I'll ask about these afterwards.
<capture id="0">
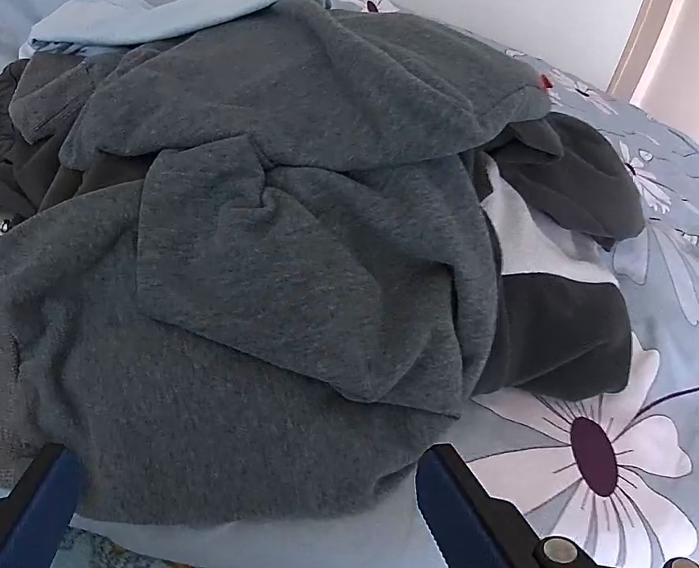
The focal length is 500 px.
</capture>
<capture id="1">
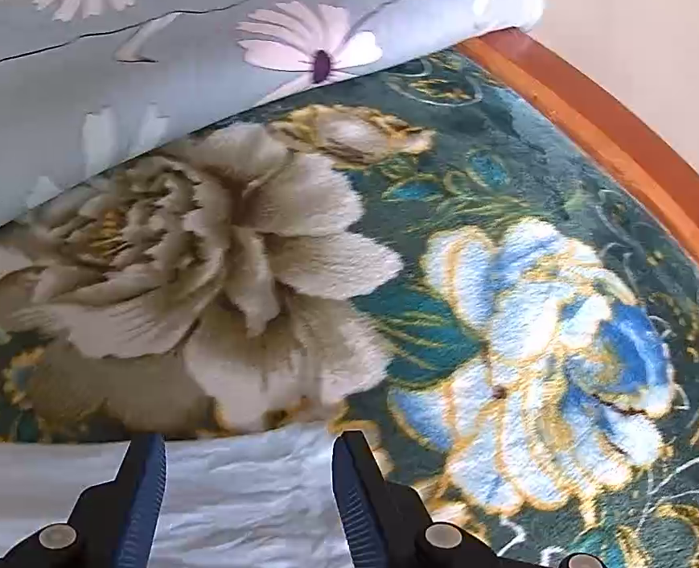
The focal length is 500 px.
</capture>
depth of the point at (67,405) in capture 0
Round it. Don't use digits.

Seventeen centimetres

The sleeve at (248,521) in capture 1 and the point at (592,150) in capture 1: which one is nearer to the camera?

The sleeve at (248,521) in capture 1

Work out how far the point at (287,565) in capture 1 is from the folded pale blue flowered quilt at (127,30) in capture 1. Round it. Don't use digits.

Forty centimetres

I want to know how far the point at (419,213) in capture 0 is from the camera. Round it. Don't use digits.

Twenty centimetres

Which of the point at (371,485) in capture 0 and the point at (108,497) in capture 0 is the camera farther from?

The point at (371,485) in capture 0

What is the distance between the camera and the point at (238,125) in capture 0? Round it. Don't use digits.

Twenty-one centimetres

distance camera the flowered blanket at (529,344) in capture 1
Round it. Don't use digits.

Twenty-eight centimetres

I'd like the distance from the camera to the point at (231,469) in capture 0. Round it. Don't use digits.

Eighteen centimetres

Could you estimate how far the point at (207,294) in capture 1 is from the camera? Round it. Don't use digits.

Twenty-seven centimetres

